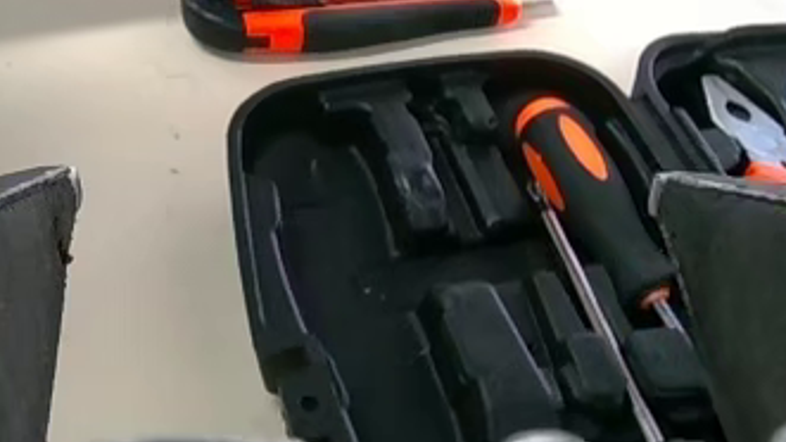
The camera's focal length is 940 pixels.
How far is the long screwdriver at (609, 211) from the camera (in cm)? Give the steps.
Actual span ≈ 2.1 cm
Endpoints: (574, 234), (630, 199)
Span in pixels = √((630 − 574)² + (234 − 199)²) = 66 px
Distance from the camera = focal length × actual span / span in pixels = 940 × 2.1 / 66 = 29.9 cm
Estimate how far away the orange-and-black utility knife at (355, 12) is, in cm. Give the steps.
Actual span ≈ 15.4 cm
Endpoints: (184, 20), (549, 3)
Span in pixels = √((549 − 184)² + (20 − 3)²) = 365 px
Distance from the camera = focal length × actual span / span in pixels = 940 × 15.4 / 365 = 39.7 cm
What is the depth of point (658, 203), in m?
0.10
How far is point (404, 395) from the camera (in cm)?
25.3
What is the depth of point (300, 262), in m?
0.28
